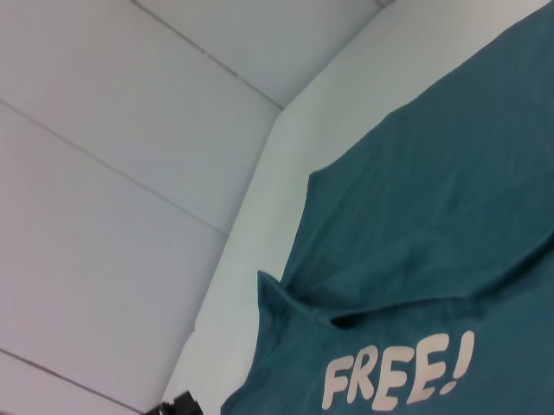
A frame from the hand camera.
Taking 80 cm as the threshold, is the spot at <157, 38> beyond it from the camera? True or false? True
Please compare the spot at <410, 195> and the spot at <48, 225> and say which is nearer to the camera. spot at <410, 195>
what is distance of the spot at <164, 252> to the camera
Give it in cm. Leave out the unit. 101.0
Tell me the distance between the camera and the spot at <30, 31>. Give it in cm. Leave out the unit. 101.6
